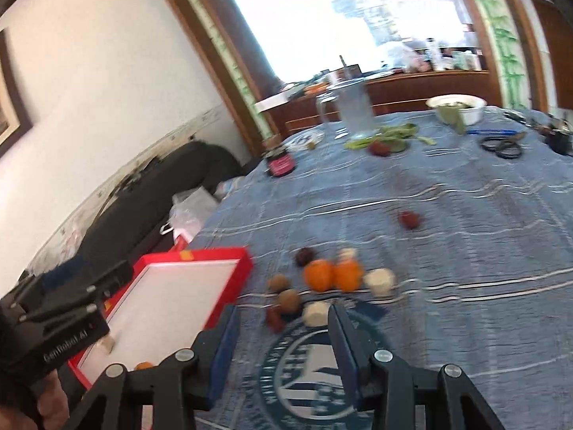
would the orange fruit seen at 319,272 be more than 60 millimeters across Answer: Nope.
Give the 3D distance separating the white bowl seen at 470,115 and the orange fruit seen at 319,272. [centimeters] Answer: 49.6 centimeters.
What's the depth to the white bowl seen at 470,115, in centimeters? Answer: 34.6 centimeters.
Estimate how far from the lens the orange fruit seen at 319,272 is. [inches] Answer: 9.3 inches.
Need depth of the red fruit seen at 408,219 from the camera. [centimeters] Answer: 25.3 centimeters.
